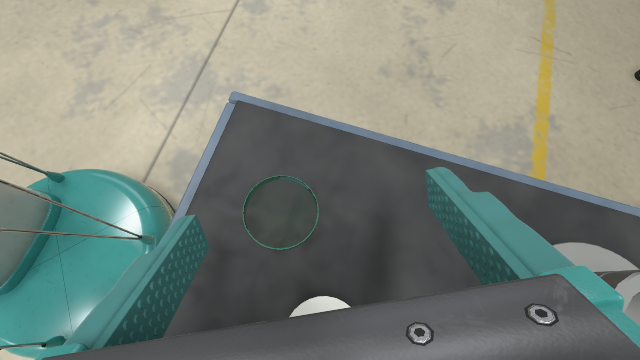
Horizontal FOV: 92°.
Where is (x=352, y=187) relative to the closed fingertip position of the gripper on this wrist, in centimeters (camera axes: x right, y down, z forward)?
(3.1, -0.8, 10.5)

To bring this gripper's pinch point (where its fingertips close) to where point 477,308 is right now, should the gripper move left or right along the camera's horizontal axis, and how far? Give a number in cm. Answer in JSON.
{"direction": "right", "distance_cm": 3.3}

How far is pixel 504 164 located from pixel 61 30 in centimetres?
193.8

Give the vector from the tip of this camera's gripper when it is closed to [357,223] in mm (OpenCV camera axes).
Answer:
(34, 20, 95)

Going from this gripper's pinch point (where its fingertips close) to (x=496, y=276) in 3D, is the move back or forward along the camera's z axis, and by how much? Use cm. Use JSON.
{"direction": "back", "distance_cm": 6.3}

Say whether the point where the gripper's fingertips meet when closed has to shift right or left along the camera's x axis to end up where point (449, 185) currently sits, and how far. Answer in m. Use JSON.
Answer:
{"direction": "right", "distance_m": 0.056}

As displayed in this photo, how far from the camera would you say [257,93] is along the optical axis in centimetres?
128.2

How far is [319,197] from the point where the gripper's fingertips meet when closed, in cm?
10.1

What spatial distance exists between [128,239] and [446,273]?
910 millimetres

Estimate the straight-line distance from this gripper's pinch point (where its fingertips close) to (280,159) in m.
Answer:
0.118

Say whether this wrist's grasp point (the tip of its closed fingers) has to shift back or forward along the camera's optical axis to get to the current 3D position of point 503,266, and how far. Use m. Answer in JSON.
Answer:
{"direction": "back", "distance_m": 0.067}

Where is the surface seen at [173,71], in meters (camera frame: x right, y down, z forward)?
(-0.612, -0.454, 1.298)

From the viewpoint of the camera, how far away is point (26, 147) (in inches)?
45.77

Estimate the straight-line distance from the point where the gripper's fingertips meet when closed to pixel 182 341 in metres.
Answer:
0.093

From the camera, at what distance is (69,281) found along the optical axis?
0.837m

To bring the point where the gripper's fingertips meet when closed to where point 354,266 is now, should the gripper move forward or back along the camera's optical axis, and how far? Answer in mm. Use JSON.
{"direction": "forward", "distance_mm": 84}

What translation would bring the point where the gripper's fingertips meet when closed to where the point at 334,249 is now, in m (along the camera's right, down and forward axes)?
(0.015, 0.039, 0.088)

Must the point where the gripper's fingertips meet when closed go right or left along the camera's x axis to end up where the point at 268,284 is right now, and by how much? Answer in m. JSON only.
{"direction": "left", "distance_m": 0.034}

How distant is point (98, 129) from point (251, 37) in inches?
28.50

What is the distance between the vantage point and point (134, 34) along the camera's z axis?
4.429 ft
